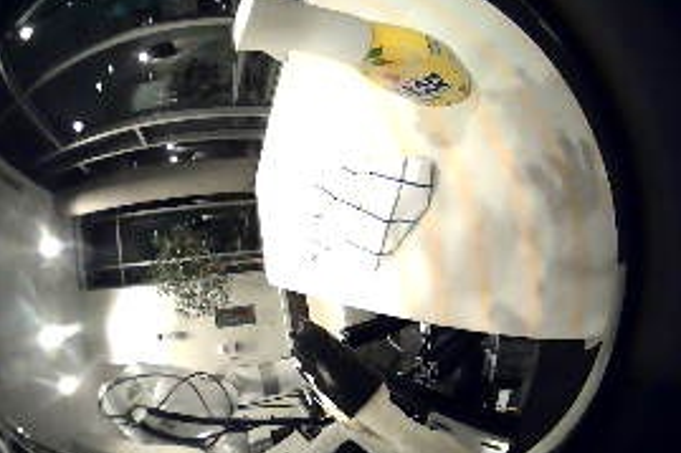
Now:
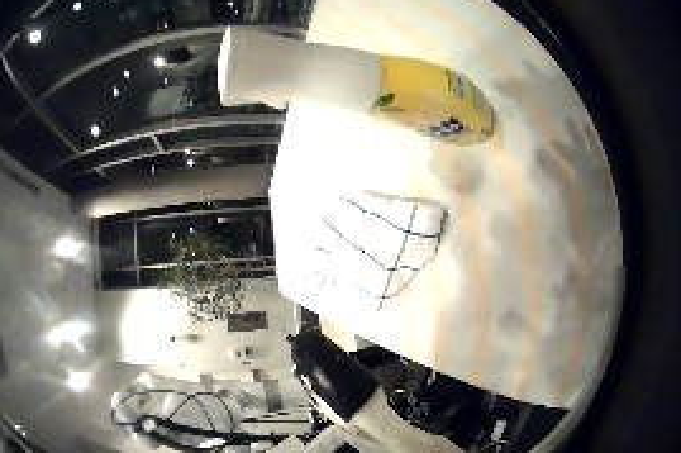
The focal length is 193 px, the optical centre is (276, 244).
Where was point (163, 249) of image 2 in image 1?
[147, 246]
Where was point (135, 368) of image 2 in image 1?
[122, 367]
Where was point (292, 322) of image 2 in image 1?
[279, 313]
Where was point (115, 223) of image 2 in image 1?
[96, 221]
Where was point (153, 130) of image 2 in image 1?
[137, 123]
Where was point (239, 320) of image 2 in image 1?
[226, 314]
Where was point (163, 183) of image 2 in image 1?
[145, 178]
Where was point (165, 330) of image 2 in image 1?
[152, 328]
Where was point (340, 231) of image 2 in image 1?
[333, 193]
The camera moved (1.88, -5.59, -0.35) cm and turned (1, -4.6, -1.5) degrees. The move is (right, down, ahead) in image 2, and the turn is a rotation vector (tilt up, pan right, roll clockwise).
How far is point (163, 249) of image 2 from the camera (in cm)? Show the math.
Match in image 1: (147, 246)
Lens distortion: too large to triangulate
Estimated depth ≈ 322.0 cm
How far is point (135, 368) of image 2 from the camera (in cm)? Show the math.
Match in image 1: (122, 367)
Lens distortion: too large to triangulate
Estimated depth ≈ 257.3 cm
